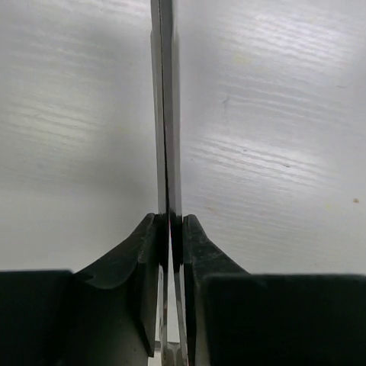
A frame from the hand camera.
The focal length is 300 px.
The camera is separated from the metal strip at (165, 114) by 0.16 m.
Of the two, the surface at (229, 272) and the surface at (104, 210), the farther is the surface at (104, 210).
Looking through the camera, the surface at (284, 107) is about 0.16 m away.
Taking depth into account, the metal strip at (165, 114) and the surface at (284, 107) are 0.06 m apart.
The distance between the camera and the surface at (63, 84) comes out to 0.15 m.
From the viewpoint of this photo, the surface at (300, 74) is 0.15 m away.
From the surface at (63, 84) to the surface at (104, 210) it is 0.07 m.
The camera depth at the surface at (258, 155) is 0.17 m.
